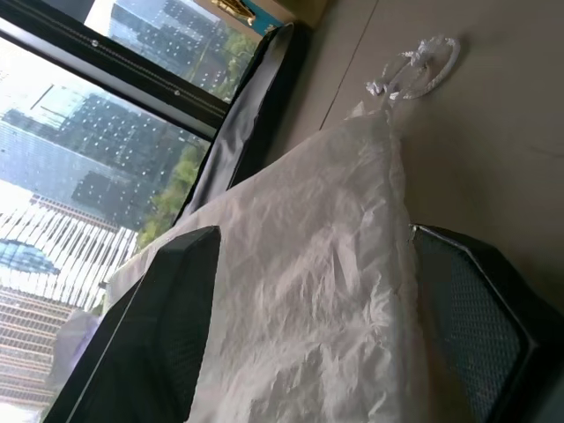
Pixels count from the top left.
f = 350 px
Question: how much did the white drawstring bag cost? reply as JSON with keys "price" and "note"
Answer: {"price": null, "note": "can't tell the price from the photo"}

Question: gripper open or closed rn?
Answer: open, fingers apart

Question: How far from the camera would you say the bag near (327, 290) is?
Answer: Approximately 124 mm.

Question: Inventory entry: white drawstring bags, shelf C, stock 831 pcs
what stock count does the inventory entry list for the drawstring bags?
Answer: The entry lists 831 pcs in stock.

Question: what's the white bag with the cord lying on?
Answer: The white bag is on a plain grey-brown surface.

